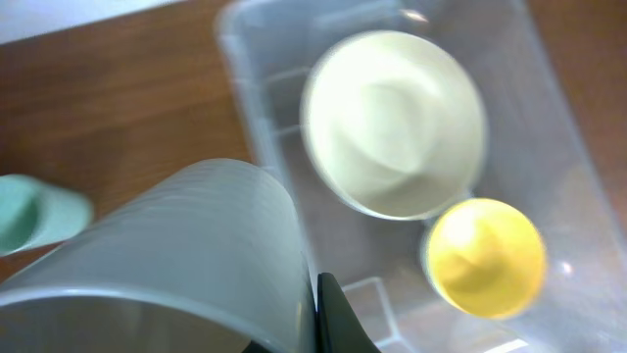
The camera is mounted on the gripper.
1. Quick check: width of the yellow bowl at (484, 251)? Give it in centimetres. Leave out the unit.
12.0
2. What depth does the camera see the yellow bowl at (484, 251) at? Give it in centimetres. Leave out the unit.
37.0
